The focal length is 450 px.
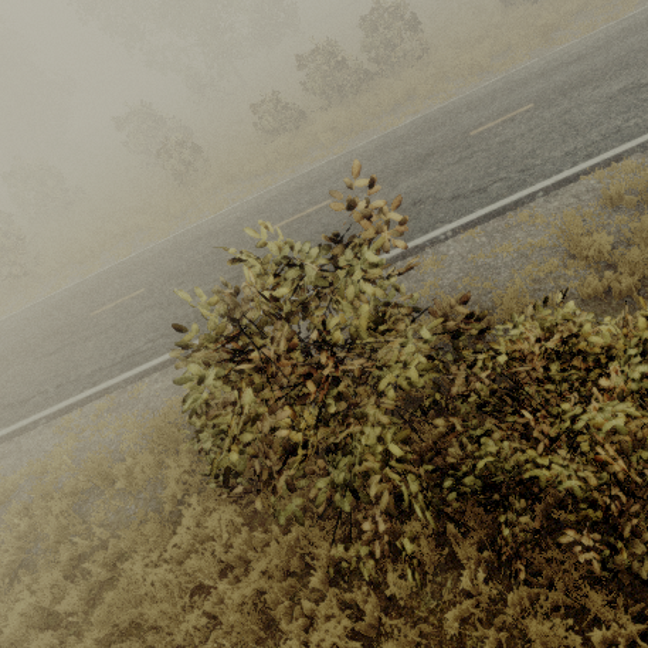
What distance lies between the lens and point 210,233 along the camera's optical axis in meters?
14.4

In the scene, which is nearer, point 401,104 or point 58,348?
point 58,348

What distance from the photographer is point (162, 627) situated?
17.8ft

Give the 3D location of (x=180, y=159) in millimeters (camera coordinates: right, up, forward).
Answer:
(-6291, 7355, 20297)

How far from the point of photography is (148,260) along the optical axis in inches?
592

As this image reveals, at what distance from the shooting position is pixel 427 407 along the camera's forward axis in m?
6.25

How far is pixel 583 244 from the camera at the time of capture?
6652 millimetres

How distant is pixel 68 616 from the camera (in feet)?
22.2

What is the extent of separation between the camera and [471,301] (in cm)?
748

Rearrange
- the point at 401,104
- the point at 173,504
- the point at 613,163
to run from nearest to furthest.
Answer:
the point at 173,504, the point at 613,163, the point at 401,104

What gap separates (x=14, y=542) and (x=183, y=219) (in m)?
12.3

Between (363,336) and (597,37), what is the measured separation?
15116 mm

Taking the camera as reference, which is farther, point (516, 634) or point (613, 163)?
point (613, 163)

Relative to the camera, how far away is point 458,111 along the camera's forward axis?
13.2 metres

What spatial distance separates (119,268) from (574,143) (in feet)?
45.7

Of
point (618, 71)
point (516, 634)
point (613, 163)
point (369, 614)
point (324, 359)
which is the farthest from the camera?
point (618, 71)

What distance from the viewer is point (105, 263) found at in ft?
57.6

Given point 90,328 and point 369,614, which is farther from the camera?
point 90,328

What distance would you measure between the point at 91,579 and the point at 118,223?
1742 cm

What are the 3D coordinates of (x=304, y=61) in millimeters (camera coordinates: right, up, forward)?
(-794, 11095, 18783)

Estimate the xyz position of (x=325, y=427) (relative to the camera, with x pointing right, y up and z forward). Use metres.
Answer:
(0.03, -0.93, 4.17)
